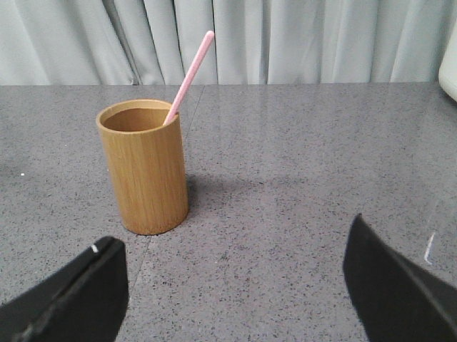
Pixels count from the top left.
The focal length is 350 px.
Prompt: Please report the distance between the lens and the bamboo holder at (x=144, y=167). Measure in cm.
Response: 34.6 centimetres.

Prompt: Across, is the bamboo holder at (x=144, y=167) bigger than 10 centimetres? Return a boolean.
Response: False

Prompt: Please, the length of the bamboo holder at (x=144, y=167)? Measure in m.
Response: Looks like 0.151 metres.

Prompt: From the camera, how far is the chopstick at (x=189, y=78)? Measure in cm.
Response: It's about 33.5 centimetres away.

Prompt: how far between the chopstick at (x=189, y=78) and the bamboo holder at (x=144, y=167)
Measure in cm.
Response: Around 9.8 centimetres, point to point.

